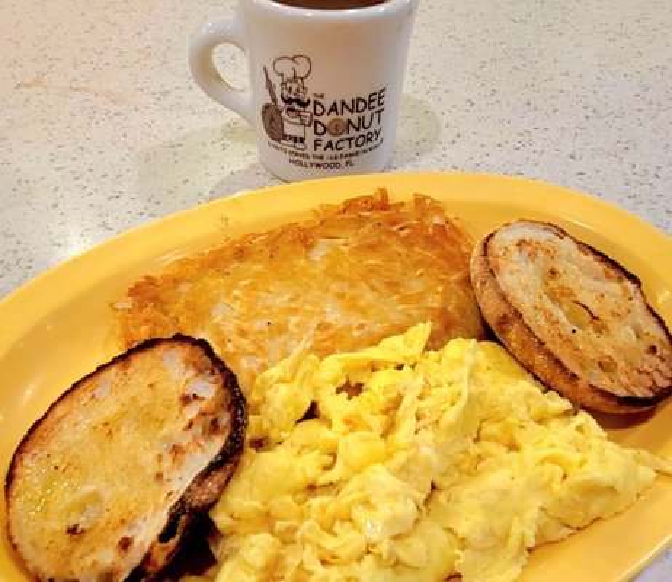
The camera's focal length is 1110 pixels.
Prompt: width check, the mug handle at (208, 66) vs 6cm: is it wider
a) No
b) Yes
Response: a) No

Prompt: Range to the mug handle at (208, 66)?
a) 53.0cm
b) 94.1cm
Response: a) 53.0cm

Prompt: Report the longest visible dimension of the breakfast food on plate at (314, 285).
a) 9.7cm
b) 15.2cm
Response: b) 15.2cm

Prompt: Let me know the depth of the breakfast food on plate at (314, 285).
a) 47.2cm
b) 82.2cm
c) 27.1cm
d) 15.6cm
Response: a) 47.2cm

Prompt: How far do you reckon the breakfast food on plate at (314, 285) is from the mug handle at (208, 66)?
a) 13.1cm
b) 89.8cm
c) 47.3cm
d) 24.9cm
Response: a) 13.1cm

